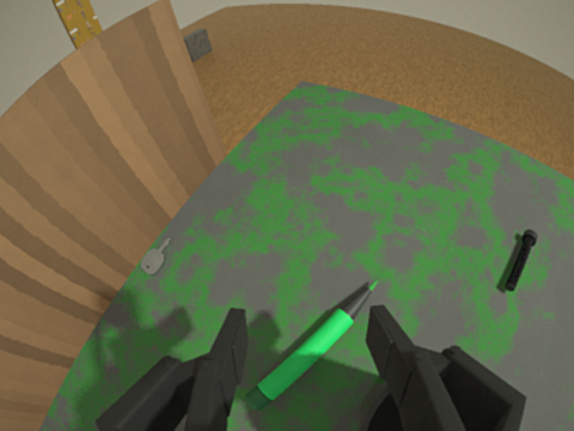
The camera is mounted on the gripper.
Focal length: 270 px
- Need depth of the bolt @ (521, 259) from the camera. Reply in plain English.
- The depth is 0.195 metres.
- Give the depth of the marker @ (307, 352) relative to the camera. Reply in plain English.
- 0.188 metres or so.
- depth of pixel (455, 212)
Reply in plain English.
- Maybe 0.253 metres.
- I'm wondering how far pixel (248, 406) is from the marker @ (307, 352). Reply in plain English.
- Looks like 0.072 metres.
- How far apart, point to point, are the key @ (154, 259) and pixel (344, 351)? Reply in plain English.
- Straight line: 0.214 metres.
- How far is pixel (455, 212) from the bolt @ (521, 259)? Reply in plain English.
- It comes to 0.091 metres.
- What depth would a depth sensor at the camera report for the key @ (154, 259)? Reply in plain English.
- The key @ (154, 259) sits about 0.270 metres away.
